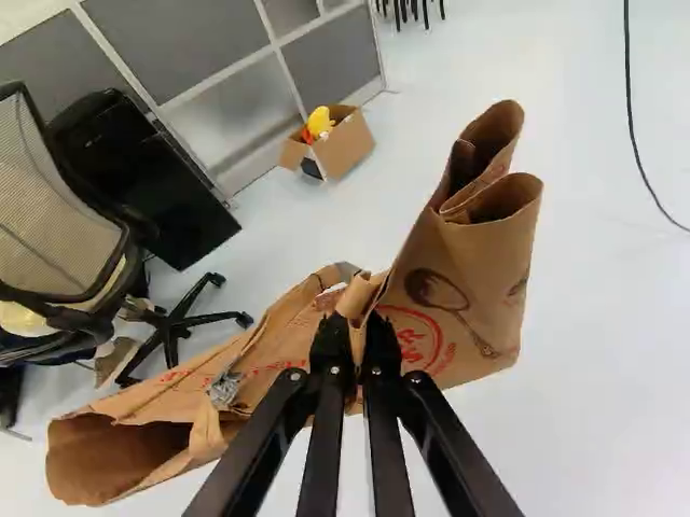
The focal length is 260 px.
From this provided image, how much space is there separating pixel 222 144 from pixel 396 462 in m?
2.14

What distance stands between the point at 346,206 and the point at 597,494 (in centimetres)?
147.6

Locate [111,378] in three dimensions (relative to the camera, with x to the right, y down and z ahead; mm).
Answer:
(-1085, 494, 1122)

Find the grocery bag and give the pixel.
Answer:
(480,307)

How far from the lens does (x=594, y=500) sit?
1.968 feet

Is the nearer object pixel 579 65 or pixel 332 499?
pixel 332 499

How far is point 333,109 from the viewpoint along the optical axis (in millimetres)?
1715

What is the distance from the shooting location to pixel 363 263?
1241mm

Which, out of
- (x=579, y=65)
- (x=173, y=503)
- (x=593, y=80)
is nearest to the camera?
(x=173, y=503)

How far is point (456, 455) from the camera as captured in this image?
0.09m

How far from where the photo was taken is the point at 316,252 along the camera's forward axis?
4.536 feet

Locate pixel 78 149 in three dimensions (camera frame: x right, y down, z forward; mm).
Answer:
(-1122, -482, 1009)

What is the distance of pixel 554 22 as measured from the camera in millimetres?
2194

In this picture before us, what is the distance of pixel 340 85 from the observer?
6.712 ft

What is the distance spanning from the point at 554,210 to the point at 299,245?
4.061ft

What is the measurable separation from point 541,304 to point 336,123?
1534 millimetres

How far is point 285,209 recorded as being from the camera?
169.9 cm

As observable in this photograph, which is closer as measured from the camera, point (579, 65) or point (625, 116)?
point (625, 116)

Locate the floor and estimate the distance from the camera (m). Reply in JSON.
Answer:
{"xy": [603, 432], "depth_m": 0.670}
